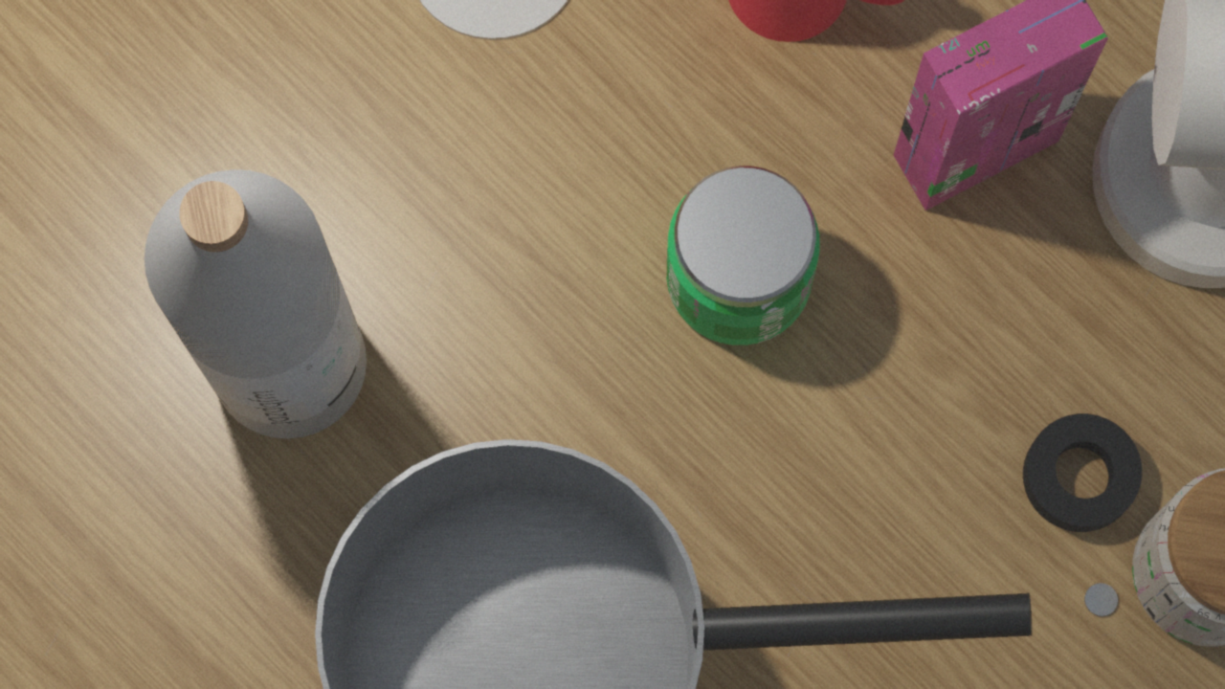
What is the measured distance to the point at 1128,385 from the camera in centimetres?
164.6

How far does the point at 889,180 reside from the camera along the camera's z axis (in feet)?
5.494

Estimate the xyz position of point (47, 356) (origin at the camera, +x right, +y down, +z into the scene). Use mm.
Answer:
(-320, 7, 1654)

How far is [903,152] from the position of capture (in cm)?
164.9

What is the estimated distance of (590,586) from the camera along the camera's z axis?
63.69 inches

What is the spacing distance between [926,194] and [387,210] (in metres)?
0.307

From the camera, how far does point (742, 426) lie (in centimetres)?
164.2

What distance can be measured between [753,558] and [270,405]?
28.3 cm

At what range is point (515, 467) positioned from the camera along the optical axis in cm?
157.5

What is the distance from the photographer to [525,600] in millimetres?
1616

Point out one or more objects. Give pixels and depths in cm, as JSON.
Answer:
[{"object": "jar", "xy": [742, 255], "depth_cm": 156.7}]

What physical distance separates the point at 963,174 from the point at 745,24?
6.40 inches

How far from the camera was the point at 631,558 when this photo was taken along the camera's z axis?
162.1cm

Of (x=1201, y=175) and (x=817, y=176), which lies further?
(x=817, y=176)

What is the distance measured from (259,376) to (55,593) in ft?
0.733

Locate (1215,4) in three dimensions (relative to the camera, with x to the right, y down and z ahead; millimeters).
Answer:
(301, -170, 1455)
